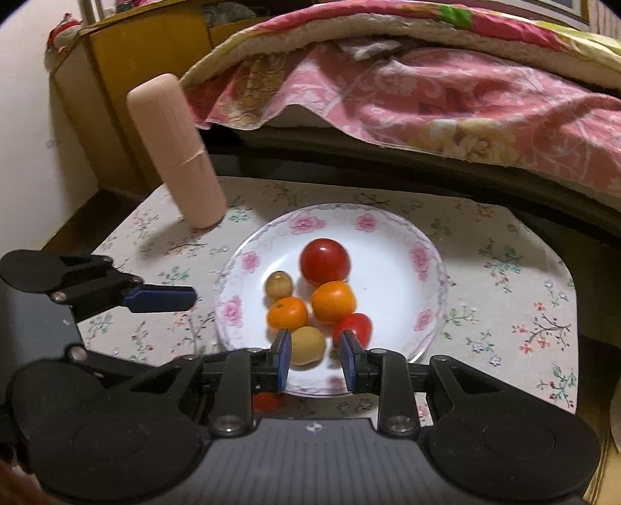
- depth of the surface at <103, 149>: 0.677 m.
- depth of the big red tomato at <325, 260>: 0.225 m.
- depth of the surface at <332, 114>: 0.239 m.
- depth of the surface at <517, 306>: 0.201 m.
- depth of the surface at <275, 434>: 0.052 m.
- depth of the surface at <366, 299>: 0.234 m.
